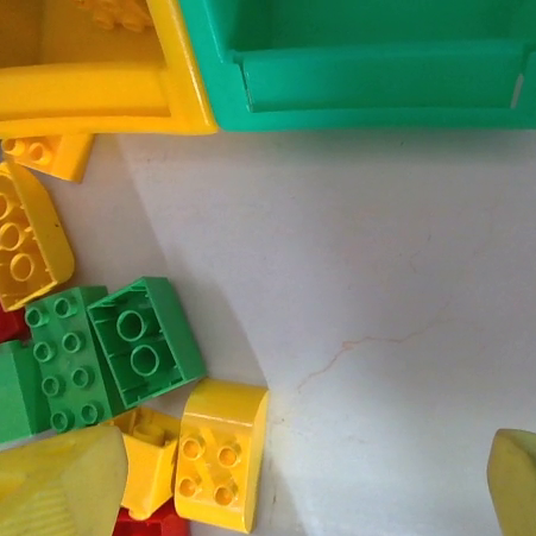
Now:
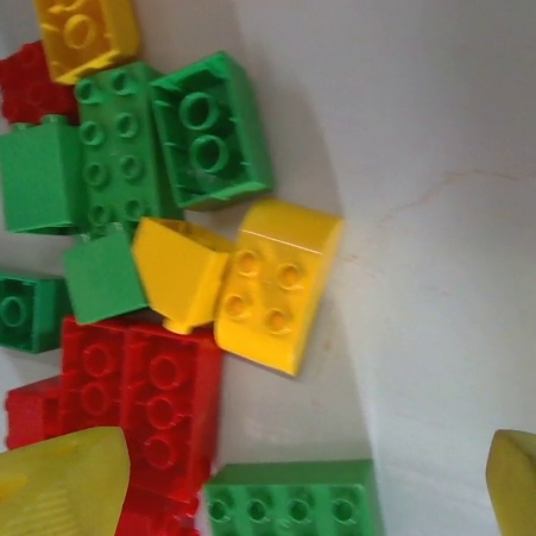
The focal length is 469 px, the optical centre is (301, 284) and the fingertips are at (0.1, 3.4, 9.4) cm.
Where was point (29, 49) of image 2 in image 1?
out of view
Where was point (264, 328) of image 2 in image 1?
[215, 502]
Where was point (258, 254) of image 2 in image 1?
[199, 440]
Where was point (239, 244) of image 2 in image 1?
[183, 429]
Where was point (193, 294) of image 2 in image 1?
[149, 487]
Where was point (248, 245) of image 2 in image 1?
[191, 432]
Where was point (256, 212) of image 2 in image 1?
[194, 393]
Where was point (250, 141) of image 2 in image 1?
[177, 346]
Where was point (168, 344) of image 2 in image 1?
[134, 527]
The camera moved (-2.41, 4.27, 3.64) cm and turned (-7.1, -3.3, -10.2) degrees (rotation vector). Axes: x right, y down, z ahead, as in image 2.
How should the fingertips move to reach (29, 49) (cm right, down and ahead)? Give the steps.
In image 1: out of view, so can't triangulate
Depth by eye ≈ 18.6 cm
Right of the camera ≈ -11.0 cm
Down from the camera ≈ -9.5 cm
From the fingertips = (right, down, depth) - fingertips = (-11.0, -9.5, 18.6) - (0.1, 3.4, 9.4) = (-11.1, -12.9, 9.2) cm
Is that point where the fingertips would close? no
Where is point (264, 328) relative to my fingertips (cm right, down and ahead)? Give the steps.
In image 1: (215, 502)
Lens distortion: small
Corrected for the turn = (215, 502) rotated by (7.1, 3.3, 10.2) degrees = (216, 418)
Shift in y = 418 - 328 = 90 px
Pixels from centre = 418 - 284 = 134 px
Depth = (focal length × move down - pixels from centre × move ahead) / shift = (469 × 4.27 - 134 × 3.64) / 90 = (2002.63 - 487.76) / 90 = 1514.87 / 90 = 16.8 cm
Right of the camera = (x - centre x) × depth / focal length = (264 - 301) × 16.8 / 469 = -1.3 cm
Down from the camera = (y - centre y) × depth / focal length = (328 - 284) × 16.8 / 469 = 1.6 cm
From the fingertips = (right, down, depth) - fingertips = (-1.3, 1.6, 16.8) - (0.1, 3.4, 9.4) = (-1.4, -1.8, 7.4) cm
Is that point where the fingertips would close? no
